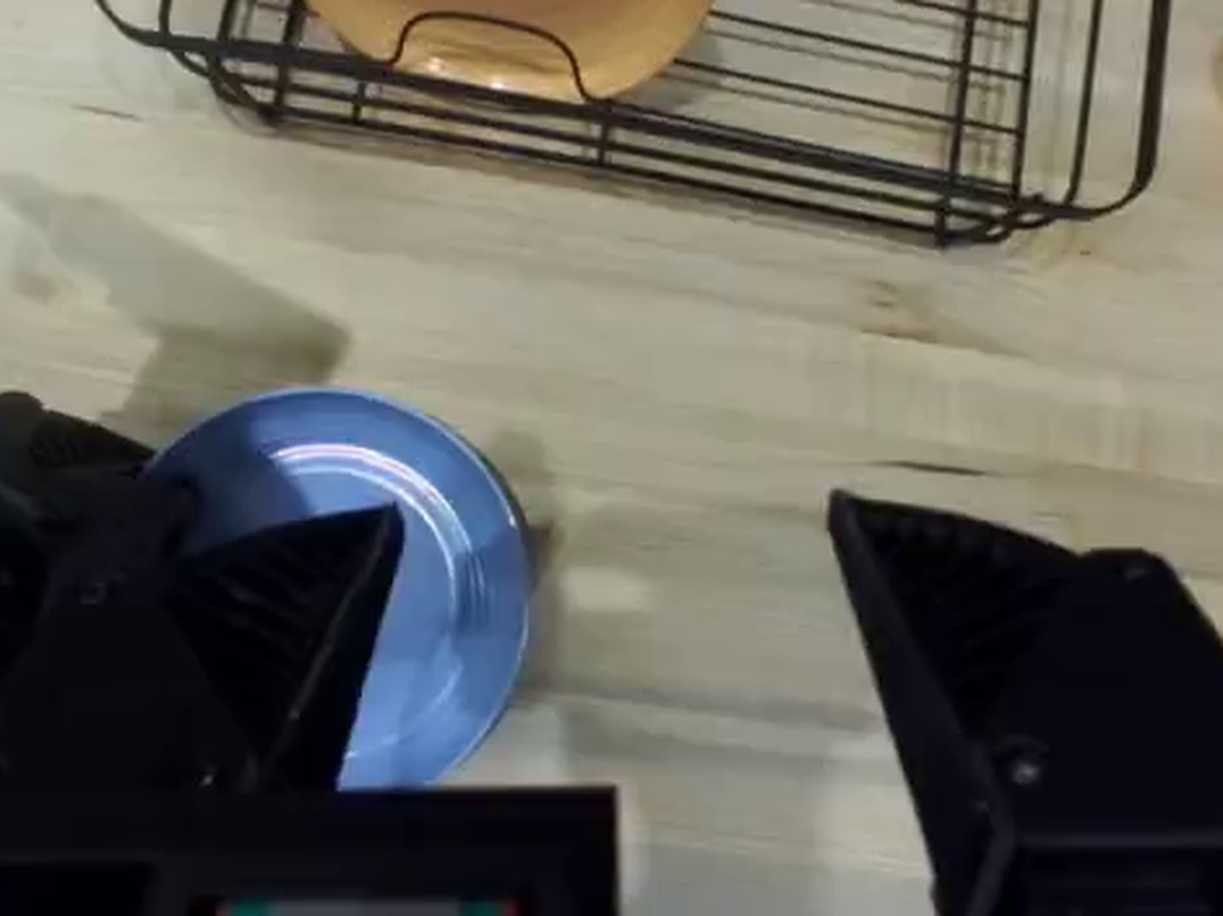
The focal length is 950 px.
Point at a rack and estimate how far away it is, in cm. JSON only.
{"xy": [935, 107], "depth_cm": 46.0}
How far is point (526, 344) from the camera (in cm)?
43.0
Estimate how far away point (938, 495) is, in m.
0.436
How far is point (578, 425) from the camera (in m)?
0.427
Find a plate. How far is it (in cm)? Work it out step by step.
Location: (623, 19)
Edges: (347, 40), (688, 40)
Span in the image = 688 − 347 = 341 px
Actual span ≈ 14.6 cm
Distance = focal length × actual span / span in the image = 950 × 14.6 / 341 = 40.7 cm
